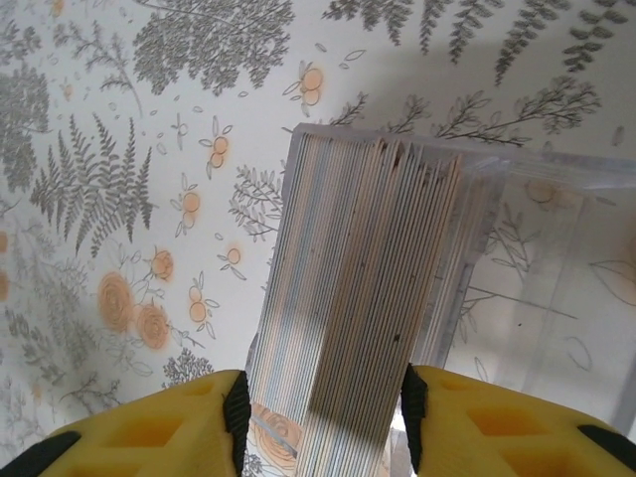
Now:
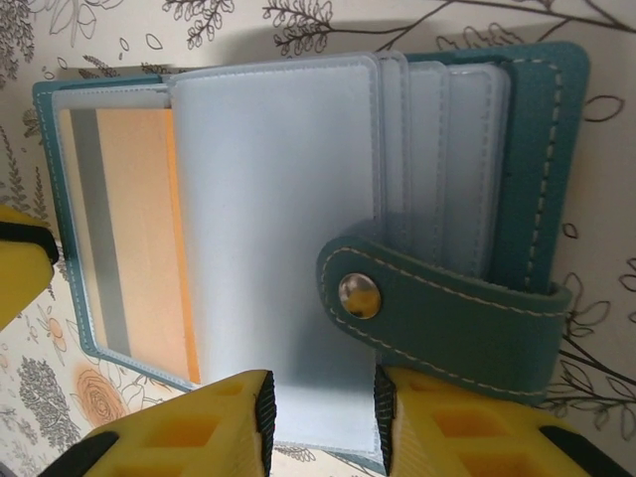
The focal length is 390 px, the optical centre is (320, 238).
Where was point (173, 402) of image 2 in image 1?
on the gripper
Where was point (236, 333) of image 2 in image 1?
out of view
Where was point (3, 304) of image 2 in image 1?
out of view
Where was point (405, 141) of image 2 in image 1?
out of view
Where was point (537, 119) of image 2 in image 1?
out of view
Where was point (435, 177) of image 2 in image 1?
out of view
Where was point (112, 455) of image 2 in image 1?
on the gripper
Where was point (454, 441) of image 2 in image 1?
on the gripper
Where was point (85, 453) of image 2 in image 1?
on the gripper
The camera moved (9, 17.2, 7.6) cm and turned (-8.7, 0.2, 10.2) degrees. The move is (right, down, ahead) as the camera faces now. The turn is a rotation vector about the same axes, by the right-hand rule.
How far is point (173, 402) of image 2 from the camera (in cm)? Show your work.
Match in image 1: it moves with the camera, so can't triangulate
Estimated depth: about 7.2 cm
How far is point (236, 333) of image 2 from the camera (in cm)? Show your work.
Match in image 1: out of view, so can't triangulate
Estimated depth: about 10.1 cm
